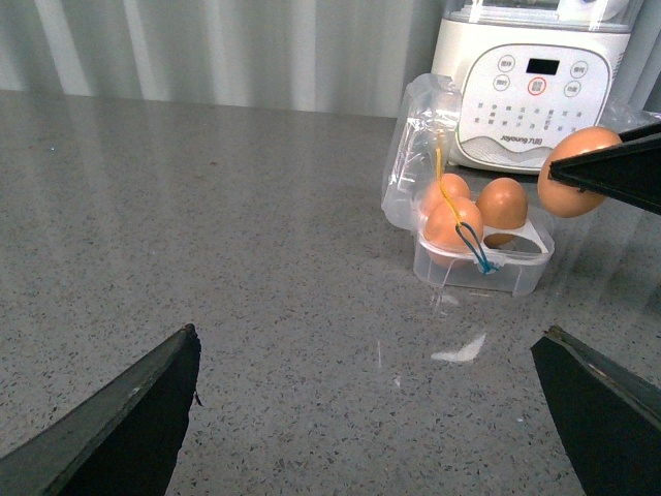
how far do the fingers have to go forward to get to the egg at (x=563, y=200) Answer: 0.152 m or so.
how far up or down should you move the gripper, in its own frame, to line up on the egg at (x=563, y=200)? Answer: You'd move 0.026 m down.
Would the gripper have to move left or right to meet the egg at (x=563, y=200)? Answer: Right, judging by the image.
